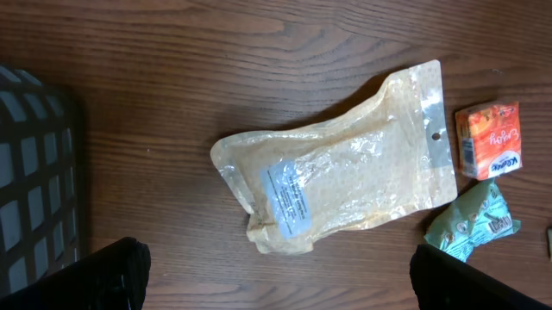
Measured sideways from the fingers, the position of the small orange packet @ column 487, row 121 is 21 cm right.
The lateral move that lines the hand up with the teal packet @ column 474, row 222 is 21 cm right.
The teal packet @ column 474, row 222 lies ahead of the gripper tips, along the gripper axis, by 16 cm.
The along-axis distance from the fingertips to the small orange packet @ column 487, row 121 works out to 20 cm.
